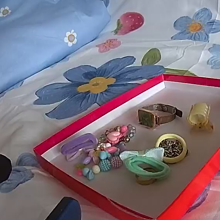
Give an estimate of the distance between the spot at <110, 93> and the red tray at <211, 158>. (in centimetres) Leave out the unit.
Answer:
28.8
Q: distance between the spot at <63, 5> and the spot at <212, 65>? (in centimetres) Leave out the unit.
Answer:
56.7
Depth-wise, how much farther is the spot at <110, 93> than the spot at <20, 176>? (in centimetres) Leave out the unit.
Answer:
19.6
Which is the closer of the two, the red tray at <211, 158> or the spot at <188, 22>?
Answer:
red tray at <211, 158>
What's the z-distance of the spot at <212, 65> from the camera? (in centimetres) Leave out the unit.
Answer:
48.2
